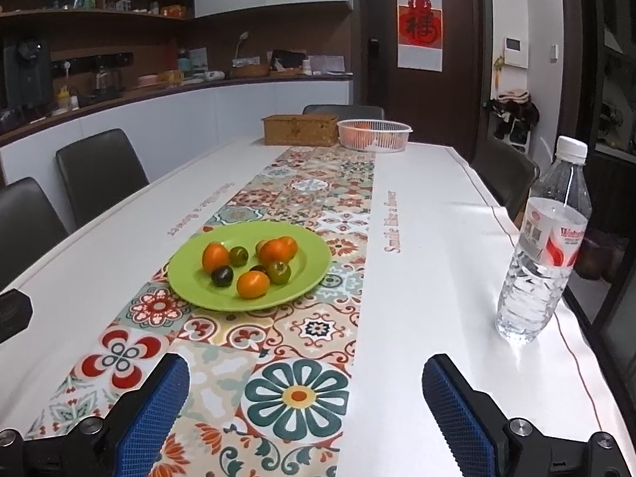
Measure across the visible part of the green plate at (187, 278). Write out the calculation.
Physical span ~ 21.2 cm
Edge pixels: (168, 279), (330, 253)
Span in the image = sqrt((330 - 168)**2 + (279 - 253)**2) = 164 px
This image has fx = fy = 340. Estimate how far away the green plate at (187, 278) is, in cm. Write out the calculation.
Distance from the camera = focal length * physical span / span in the image = 340 * 21.2 / 164 = 44.0 cm
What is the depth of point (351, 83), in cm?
188.1
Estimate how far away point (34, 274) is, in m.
0.45
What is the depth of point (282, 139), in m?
1.11
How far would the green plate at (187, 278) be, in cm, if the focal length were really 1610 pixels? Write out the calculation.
Distance from the camera = focal length * physical span / span in the image = 1610 * 21.2 / 164 = 208.1 cm
